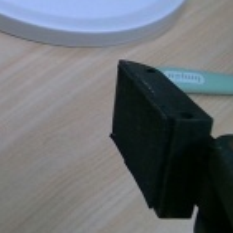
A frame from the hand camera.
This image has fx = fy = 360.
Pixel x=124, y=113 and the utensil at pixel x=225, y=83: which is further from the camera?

Farther: the utensil at pixel x=225, y=83

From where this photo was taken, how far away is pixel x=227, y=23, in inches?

Approximately 10.5 inches.

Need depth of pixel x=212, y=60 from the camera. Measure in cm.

Around 24.2 centimeters.

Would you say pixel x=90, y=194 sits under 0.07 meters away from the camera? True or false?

False

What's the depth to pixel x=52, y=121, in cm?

About 17.5 centimeters from the camera.

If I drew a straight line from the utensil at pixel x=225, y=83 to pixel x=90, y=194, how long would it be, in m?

Straight line: 0.110 meters.

